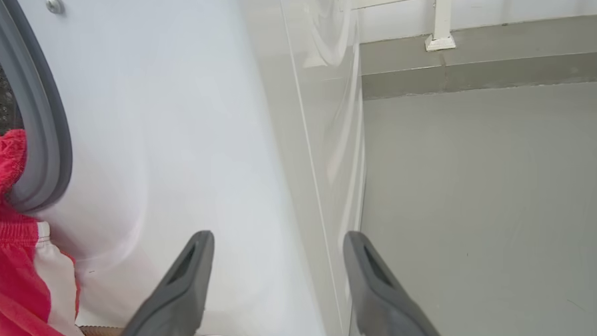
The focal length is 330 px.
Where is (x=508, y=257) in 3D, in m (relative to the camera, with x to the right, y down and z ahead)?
(0.312, 0.134, 0.505)

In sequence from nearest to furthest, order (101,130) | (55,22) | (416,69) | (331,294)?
(55,22), (101,130), (331,294), (416,69)

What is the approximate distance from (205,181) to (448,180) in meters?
0.584

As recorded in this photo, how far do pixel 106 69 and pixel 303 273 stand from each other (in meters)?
0.174

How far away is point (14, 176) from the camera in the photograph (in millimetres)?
258

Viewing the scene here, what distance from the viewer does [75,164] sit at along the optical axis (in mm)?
229

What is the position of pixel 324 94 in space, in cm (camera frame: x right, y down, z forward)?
(2.0, -5.6, 26.2)

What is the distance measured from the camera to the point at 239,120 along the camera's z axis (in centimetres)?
15.3

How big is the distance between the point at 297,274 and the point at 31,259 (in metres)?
0.238

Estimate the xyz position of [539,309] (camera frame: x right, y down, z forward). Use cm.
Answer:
(31.4, 18.5, 43.7)

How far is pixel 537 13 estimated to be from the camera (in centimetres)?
100.0

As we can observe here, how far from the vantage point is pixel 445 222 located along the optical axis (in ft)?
1.900

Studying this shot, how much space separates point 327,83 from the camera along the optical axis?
273 millimetres

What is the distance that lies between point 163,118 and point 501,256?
53.3 cm

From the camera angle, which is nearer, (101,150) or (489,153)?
(101,150)

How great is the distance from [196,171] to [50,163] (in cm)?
13.7

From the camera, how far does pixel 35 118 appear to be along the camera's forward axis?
0.200 metres

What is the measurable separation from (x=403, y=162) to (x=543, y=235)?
0.896 feet

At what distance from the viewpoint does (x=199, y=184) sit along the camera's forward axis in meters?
0.187

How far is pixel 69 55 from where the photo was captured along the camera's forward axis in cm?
16.9

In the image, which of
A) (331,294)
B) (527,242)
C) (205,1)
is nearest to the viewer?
(205,1)

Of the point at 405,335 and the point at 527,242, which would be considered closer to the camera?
the point at 405,335

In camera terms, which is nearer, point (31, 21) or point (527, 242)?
point (31, 21)
